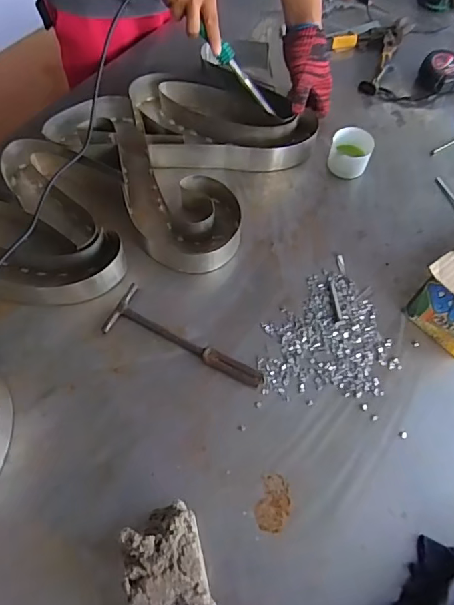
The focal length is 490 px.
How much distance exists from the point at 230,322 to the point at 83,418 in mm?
229

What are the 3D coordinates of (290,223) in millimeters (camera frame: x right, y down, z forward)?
(101, -126, 766)

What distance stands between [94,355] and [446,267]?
17.62 inches

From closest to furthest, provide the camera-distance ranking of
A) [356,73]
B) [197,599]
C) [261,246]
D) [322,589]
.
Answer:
[197,599] < [322,589] < [261,246] < [356,73]

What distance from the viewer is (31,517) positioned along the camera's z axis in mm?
568

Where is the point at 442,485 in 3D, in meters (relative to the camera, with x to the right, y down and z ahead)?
(0.260, 0.221, 0.591)

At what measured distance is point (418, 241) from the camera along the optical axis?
74.7 centimetres

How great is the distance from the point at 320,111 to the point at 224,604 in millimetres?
752

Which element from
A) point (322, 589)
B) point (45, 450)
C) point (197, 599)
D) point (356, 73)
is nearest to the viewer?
point (197, 599)

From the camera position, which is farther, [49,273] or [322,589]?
[49,273]

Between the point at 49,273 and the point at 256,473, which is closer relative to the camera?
the point at 256,473

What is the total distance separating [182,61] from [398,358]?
0.659 meters

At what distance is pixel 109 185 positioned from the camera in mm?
724

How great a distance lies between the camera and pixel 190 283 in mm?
716

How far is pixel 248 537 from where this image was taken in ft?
1.836

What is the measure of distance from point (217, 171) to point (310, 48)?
247 millimetres

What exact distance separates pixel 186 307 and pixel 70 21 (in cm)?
62.4

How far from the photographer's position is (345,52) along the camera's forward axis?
0.973m

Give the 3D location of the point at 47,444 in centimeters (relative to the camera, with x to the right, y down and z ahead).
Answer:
(-22.0, 17.4, 60.4)

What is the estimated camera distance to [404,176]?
31.98 inches

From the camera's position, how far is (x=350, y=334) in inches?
26.65

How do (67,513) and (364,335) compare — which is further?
(364,335)

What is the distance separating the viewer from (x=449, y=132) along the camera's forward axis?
0.878 m
